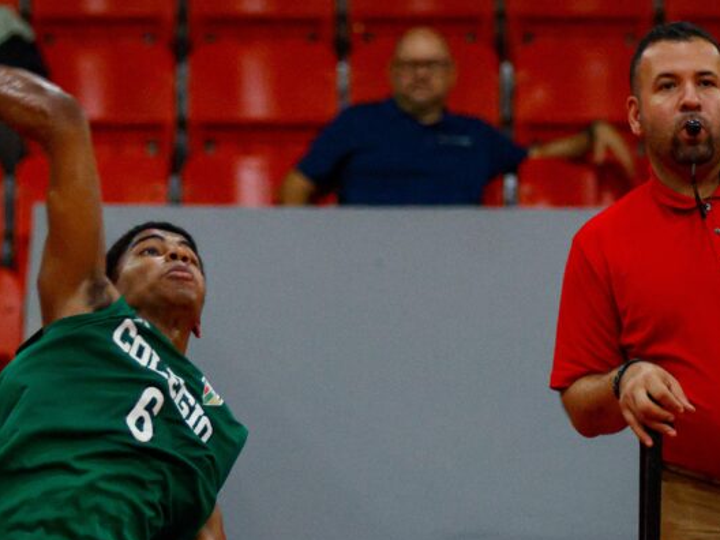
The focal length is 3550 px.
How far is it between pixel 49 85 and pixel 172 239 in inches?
45.2

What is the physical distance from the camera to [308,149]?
14.0 meters

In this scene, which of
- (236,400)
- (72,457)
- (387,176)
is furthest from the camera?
(387,176)

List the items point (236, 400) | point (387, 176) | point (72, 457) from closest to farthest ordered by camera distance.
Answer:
point (72, 457) < point (236, 400) < point (387, 176)

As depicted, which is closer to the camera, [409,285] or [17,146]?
[409,285]

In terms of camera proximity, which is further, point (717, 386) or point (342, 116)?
point (342, 116)

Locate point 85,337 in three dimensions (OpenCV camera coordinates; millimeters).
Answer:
(-578, 142, 7453)

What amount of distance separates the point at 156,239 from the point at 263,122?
278 inches

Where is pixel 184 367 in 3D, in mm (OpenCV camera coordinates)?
(-386, 215, 7807)

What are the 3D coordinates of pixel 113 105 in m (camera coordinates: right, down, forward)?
(-1.10, -0.74, 15.87)

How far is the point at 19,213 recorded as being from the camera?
14.5 metres

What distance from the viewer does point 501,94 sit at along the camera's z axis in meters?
16.1

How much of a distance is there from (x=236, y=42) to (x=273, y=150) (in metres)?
0.65

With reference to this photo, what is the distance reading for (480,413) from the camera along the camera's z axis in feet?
37.5

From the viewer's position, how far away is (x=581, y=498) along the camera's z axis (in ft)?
37.2

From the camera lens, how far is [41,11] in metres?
16.8

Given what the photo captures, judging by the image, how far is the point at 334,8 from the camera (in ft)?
55.8

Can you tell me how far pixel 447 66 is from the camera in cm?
1397

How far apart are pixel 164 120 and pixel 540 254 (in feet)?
14.4

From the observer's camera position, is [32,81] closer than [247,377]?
Yes

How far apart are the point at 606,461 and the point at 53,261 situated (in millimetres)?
4120

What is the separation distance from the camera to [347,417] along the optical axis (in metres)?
11.4

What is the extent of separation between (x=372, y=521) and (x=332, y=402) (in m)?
0.42
